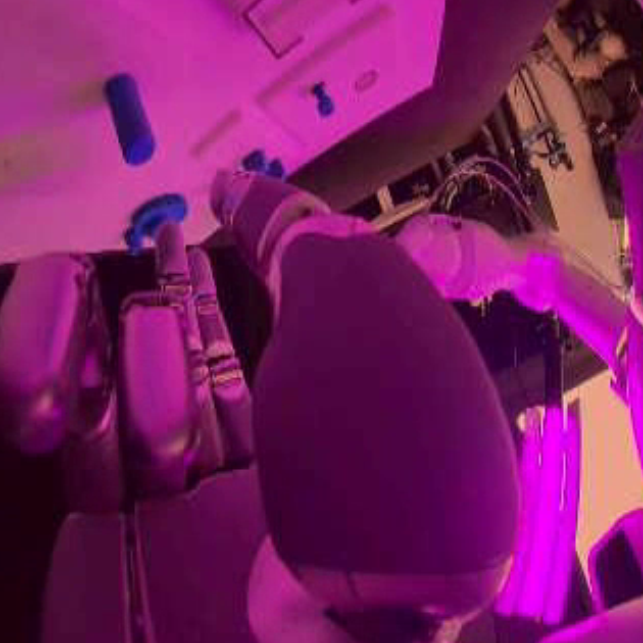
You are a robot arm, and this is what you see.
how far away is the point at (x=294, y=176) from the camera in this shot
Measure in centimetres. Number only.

36.2

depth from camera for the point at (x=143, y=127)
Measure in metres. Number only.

0.090

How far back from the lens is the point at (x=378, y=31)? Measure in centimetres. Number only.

16.0

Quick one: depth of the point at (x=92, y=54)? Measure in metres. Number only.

0.071

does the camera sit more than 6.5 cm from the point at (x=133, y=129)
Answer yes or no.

Yes

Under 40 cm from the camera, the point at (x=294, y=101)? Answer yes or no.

Yes

